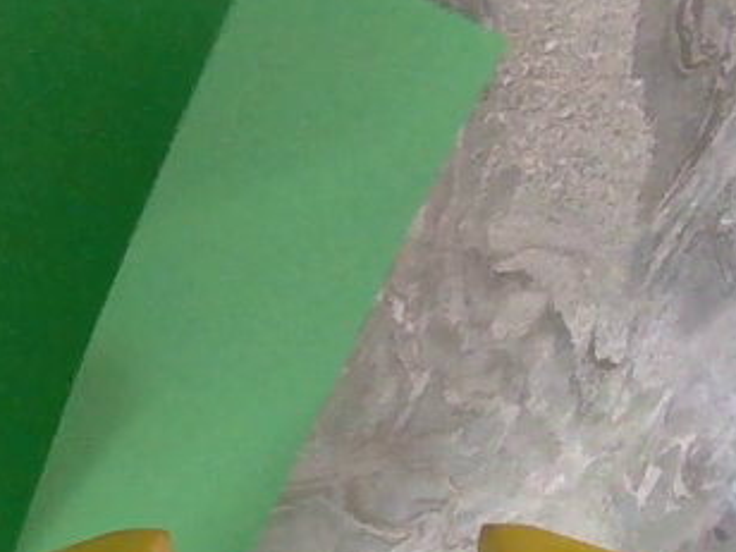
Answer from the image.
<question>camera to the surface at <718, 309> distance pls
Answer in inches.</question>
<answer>Estimated at 15.0 inches.</answer>
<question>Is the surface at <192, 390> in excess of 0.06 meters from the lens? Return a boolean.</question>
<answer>true</answer>
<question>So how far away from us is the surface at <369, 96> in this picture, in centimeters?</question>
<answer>Roughly 11.4 centimeters.</answer>
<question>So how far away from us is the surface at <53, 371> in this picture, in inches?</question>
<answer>Roughly 3.8 inches.</answer>
